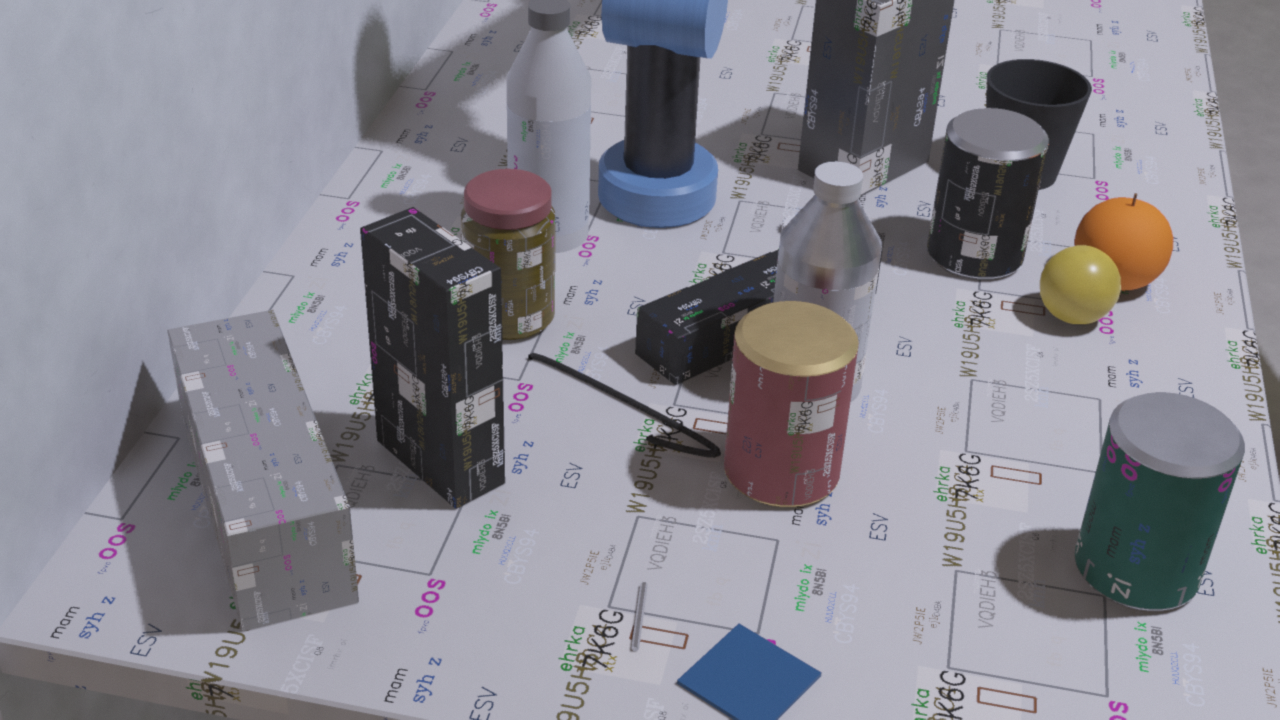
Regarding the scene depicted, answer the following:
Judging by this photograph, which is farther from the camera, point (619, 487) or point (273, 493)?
point (619, 487)

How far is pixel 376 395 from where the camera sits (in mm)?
1015

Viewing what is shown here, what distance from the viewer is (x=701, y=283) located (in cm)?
112.8

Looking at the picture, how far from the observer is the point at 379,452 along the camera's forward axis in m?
1.032

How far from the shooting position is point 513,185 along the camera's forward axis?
1.097m

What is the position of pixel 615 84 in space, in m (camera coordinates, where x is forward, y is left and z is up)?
(1.455, 0.022, 0.248)

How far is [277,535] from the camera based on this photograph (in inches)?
34.38

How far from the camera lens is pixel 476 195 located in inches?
42.69

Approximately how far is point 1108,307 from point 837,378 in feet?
0.982

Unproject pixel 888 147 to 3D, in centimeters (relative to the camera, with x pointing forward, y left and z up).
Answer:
(130.4, -20.1, 17.1)

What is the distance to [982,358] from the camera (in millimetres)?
1137

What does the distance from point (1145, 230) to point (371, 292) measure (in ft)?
1.862

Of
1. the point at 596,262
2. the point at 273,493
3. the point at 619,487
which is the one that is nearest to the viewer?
the point at 273,493

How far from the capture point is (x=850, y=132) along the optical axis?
50.37 inches

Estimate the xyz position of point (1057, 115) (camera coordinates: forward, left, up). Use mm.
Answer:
(1274, -329, 193)

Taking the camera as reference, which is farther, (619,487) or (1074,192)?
(1074,192)

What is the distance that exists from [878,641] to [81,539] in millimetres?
471

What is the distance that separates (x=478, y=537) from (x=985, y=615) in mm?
302

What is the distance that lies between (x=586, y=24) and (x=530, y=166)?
0.412m

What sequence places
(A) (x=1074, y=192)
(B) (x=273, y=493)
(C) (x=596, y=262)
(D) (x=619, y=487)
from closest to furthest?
(B) (x=273, y=493) → (D) (x=619, y=487) → (C) (x=596, y=262) → (A) (x=1074, y=192)

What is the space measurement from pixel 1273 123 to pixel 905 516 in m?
2.274

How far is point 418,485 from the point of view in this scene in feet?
3.308

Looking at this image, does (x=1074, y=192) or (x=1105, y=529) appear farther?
(x=1074, y=192)
